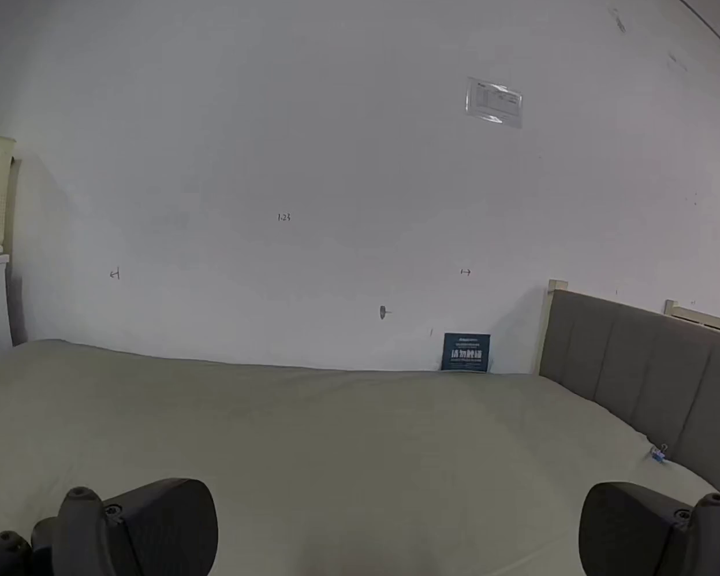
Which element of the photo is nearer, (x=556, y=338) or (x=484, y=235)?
(x=556, y=338)

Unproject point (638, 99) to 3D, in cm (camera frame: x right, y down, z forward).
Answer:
(127.5, -97.0, 101.5)

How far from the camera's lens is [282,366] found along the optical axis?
991 millimetres

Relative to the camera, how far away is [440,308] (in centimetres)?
107.7

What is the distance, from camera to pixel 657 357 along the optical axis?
0.515 meters

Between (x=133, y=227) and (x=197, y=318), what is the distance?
402mm

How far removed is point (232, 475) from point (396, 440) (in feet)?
1.052

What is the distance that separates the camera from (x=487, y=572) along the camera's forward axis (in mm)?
274

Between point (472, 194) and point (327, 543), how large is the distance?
3.421ft

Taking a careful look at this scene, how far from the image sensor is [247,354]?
3.432ft

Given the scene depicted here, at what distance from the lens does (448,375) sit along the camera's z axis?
0.999 m

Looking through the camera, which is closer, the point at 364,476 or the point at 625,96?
the point at 364,476

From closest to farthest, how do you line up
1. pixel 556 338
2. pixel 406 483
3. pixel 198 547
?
pixel 198 547
pixel 406 483
pixel 556 338

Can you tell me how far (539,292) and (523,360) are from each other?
270 mm

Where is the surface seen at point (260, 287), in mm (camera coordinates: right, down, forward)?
(-320, -6, 1027)

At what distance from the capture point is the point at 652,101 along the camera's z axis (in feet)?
3.342

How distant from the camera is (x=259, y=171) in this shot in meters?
0.985

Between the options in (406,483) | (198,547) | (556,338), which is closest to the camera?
(198,547)

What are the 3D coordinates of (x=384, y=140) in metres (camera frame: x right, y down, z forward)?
(0.069, -0.478, 1.000)

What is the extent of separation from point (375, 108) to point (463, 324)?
0.790 metres

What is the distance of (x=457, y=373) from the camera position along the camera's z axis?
1.025m

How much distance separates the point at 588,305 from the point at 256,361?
3.512ft

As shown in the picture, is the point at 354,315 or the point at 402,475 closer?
the point at 402,475
